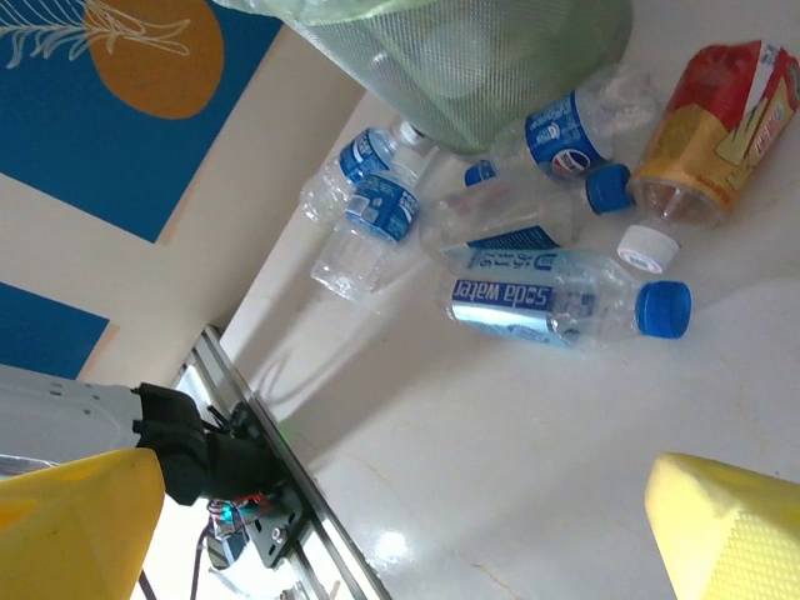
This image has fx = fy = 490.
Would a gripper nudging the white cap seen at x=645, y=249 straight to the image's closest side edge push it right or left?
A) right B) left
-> A) right
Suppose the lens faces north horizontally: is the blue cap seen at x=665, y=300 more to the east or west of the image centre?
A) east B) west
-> A) east
